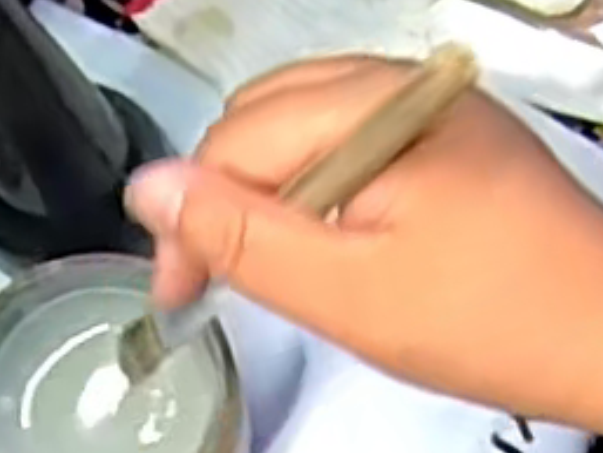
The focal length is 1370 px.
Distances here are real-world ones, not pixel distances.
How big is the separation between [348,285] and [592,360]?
2.25 inches

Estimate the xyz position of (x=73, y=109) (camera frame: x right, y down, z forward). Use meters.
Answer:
(-0.067, -0.035, 0.418)

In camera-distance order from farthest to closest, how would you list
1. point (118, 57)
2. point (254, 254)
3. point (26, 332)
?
point (118, 57) > point (26, 332) > point (254, 254)

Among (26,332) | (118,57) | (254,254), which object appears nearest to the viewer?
(254,254)

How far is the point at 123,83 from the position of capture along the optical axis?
507mm

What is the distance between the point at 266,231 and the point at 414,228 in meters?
0.032

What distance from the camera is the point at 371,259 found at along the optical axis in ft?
0.994

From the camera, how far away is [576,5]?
504 millimetres

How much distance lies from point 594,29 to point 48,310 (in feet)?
0.740

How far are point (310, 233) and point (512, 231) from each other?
0.147 feet

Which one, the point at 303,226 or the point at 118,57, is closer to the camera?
the point at 303,226

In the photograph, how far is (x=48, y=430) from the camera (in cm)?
43.9

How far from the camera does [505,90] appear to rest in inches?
19.55

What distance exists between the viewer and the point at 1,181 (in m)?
0.444

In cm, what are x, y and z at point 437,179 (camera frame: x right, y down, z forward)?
(3.0, -1.0, 30.5)

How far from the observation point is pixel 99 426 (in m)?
0.439

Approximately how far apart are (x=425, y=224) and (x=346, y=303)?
0.025m

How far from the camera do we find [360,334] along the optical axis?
0.303 m

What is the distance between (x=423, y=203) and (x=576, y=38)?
0.716ft

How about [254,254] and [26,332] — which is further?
[26,332]

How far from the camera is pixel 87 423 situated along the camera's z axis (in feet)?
1.440

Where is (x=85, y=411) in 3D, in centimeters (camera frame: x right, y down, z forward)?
(-6.6, 5.7, 43.9)
